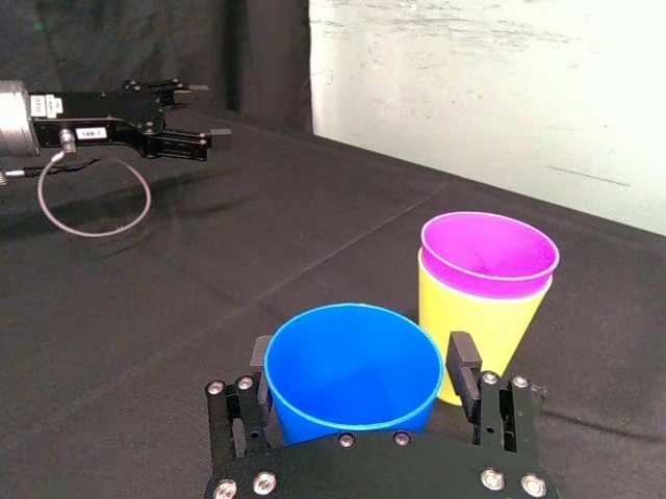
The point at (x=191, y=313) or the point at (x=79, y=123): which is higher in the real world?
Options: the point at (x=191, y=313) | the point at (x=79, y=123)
the point at (x=79, y=123)
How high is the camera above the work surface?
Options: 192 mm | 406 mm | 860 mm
192 mm
